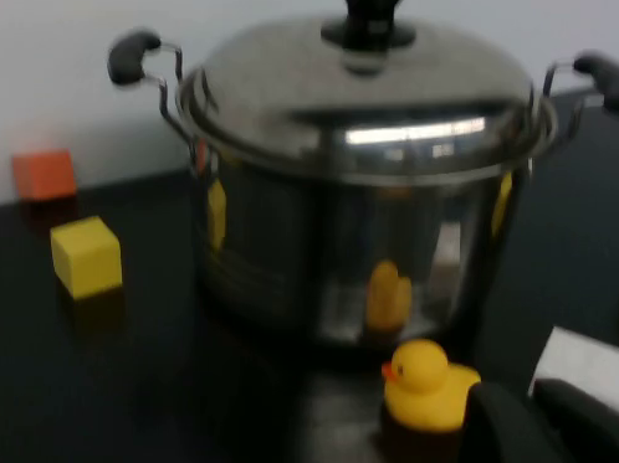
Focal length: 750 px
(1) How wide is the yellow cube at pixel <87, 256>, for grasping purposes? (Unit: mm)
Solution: 49 mm
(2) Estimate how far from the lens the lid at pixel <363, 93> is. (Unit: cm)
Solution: 39.9 cm
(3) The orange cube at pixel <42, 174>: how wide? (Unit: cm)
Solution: 4.6 cm
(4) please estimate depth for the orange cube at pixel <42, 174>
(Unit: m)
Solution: 0.622 m
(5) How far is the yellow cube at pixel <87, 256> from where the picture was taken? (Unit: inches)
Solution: 19.8 in
